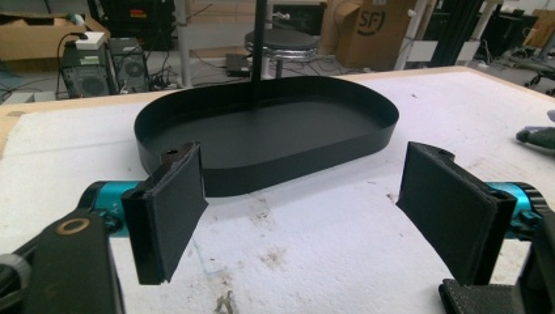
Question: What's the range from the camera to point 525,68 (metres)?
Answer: 3.03 m

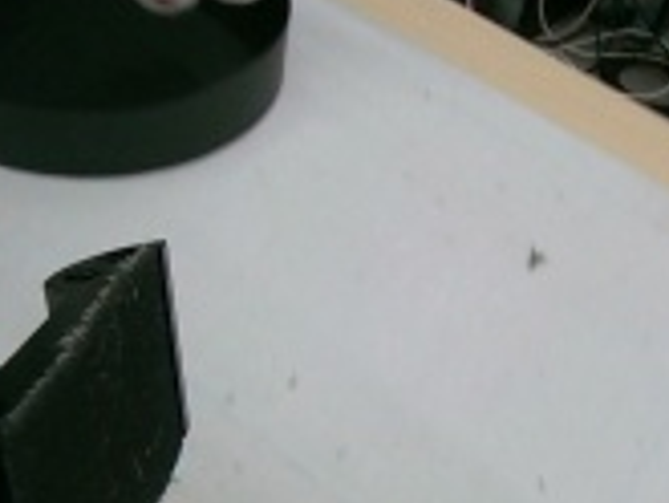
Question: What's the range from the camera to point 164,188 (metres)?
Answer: 0.33 m

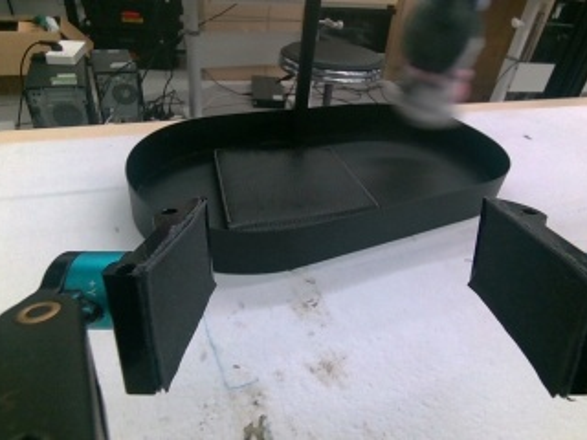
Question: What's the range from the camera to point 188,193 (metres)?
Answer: 0.28 m

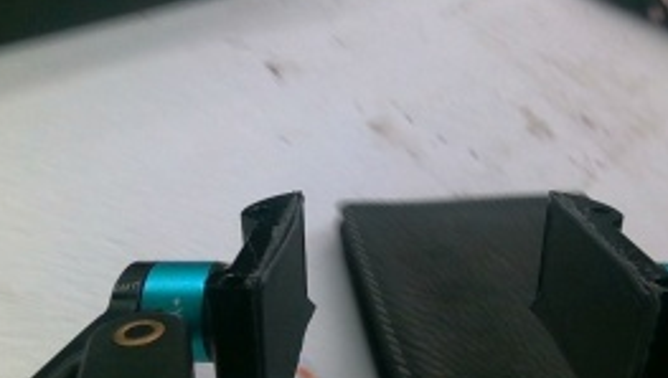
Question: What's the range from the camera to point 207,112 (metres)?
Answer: 0.21 m

